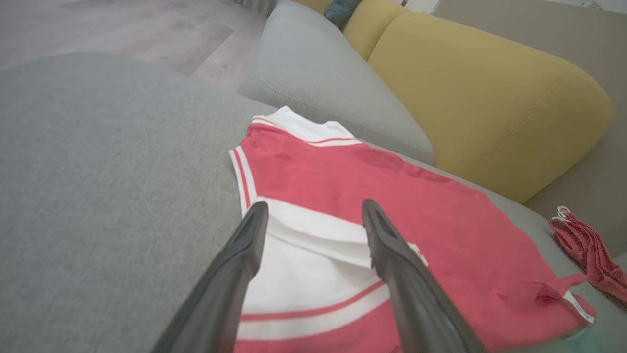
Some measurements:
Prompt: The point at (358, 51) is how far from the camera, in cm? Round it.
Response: roughly 163 cm

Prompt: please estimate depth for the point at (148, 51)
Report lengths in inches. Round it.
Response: roughly 43 in

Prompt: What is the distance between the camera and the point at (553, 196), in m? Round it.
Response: roughly 0.69 m

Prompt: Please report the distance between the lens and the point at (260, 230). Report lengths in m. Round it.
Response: roughly 0.09 m

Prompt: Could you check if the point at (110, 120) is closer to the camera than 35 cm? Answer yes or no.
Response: yes

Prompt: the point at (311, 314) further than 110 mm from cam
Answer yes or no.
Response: yes

